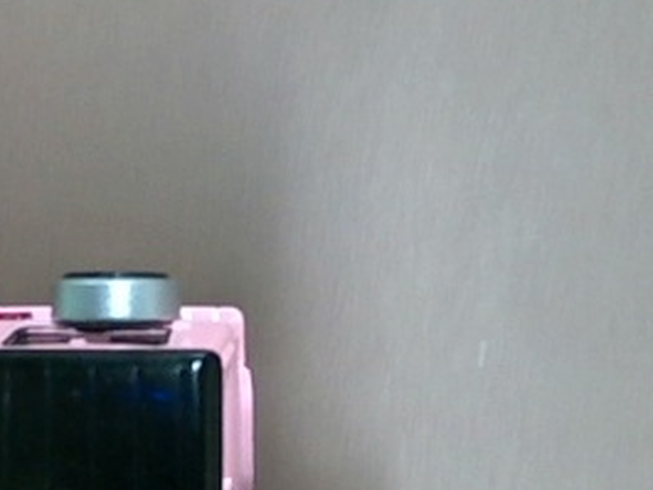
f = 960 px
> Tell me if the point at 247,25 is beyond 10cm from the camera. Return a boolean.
true
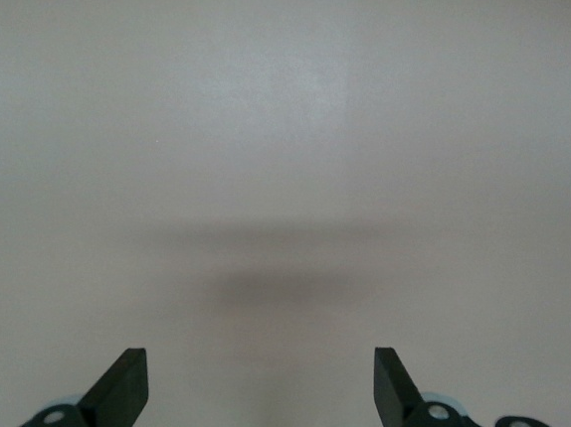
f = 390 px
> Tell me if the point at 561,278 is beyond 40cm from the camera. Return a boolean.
true
